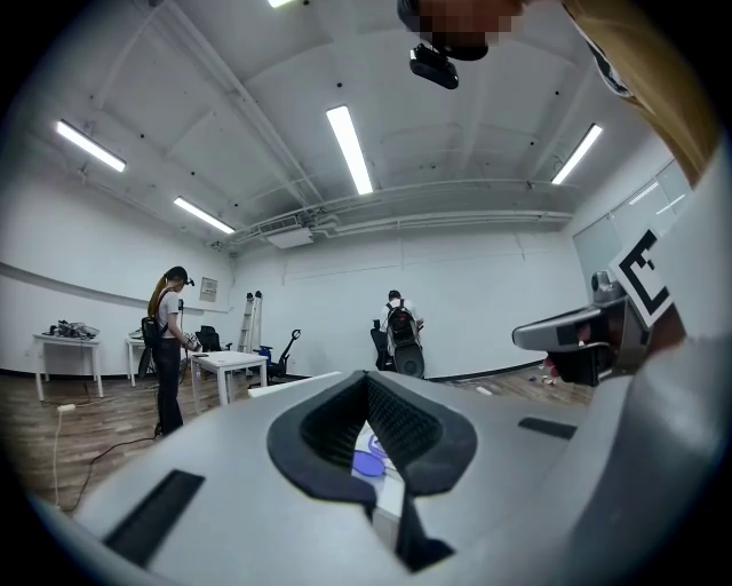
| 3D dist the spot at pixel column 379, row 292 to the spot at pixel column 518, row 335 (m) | 3.07 |
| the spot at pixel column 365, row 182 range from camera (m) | 2.04 |
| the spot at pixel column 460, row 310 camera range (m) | 2.85 |
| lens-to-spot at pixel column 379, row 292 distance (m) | 3.23 |
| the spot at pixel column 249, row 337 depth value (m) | 3.37 |
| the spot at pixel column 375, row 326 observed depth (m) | 2.88 |
